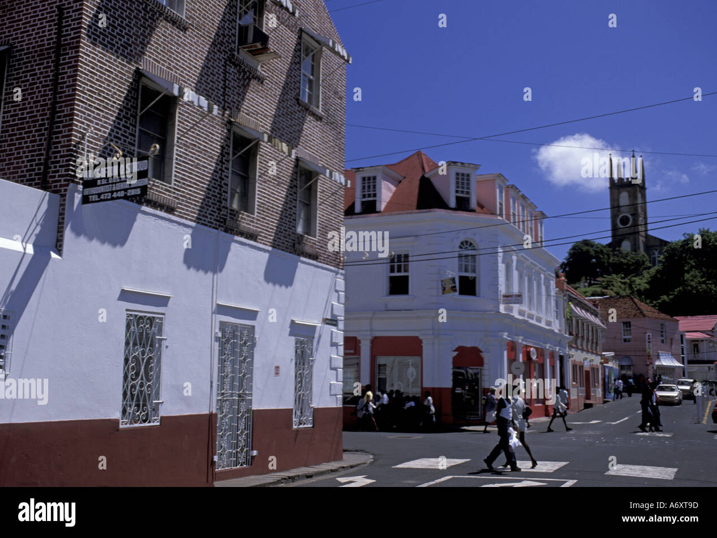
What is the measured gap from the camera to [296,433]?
593 inches

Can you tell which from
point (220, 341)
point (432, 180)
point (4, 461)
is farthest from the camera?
point (432, 180)

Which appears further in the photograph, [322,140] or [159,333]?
[322,140]

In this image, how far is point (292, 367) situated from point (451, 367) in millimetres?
15455

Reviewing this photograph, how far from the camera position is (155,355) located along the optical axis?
11296 mm

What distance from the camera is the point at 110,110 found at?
1075cm

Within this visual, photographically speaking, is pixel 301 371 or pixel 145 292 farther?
pixel 301 371

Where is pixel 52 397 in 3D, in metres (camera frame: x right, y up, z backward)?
(-4.05, -1.70, -9.21)

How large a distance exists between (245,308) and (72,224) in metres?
4.43

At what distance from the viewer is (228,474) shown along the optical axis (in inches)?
503

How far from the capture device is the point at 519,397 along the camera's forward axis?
15.1m

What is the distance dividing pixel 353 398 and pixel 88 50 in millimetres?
21873

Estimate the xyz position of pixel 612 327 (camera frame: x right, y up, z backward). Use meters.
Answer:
(27.69, -6.35, -75.76)

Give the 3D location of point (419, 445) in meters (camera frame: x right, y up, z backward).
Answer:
(1.77, -5.15, -20.28)

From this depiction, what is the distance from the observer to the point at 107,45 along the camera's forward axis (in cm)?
1076

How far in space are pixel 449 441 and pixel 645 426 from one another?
8.24 m

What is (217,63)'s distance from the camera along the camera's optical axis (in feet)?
43.5

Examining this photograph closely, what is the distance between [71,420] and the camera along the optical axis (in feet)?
31.1

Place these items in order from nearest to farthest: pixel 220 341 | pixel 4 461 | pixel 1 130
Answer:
pixel 4 461 → pixel 1 130 → pixel 220 341

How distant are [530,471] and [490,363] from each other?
16332 mm

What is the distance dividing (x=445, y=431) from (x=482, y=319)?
17.9ft

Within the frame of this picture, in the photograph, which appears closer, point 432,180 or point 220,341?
point 220,341

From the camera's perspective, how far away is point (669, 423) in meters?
29.6
